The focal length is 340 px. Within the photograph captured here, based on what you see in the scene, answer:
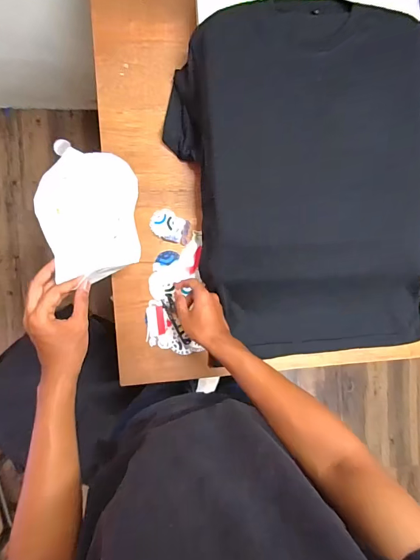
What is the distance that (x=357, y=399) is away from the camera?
1.531 m

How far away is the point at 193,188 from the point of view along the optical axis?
683mm

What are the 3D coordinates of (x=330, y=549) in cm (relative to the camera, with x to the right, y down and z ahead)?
(9.2, 20.6, 25.0)

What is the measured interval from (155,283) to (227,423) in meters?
0.332

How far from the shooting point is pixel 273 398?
17.44 inches

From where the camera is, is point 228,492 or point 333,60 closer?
point 228,492

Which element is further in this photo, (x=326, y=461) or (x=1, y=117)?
(x=1, y=117)

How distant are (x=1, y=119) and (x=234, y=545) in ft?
5.435

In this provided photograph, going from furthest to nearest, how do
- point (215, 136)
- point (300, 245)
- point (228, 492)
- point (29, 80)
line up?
point (29, 80) > point (300, 245) > point (215, 136) > point (228, 492)

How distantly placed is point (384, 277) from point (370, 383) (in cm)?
105.2

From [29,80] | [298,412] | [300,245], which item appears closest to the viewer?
[298,412]

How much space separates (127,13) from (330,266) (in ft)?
2.057

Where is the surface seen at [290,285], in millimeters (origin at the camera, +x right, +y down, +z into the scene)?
(162, 14, 693)

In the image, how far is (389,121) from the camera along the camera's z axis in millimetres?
592

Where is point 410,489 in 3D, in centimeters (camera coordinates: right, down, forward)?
(94.1, 98.7, 155.6)

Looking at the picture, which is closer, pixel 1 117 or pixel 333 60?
pixel 333 60

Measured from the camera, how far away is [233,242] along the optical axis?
64.1 centimetres

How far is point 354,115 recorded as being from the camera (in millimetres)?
597

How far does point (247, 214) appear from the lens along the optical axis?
63.8 cm

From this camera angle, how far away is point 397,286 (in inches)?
27.24

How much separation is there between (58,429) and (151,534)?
20.6 centimetres

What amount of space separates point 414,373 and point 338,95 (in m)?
1.414

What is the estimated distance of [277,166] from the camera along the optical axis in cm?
63.0
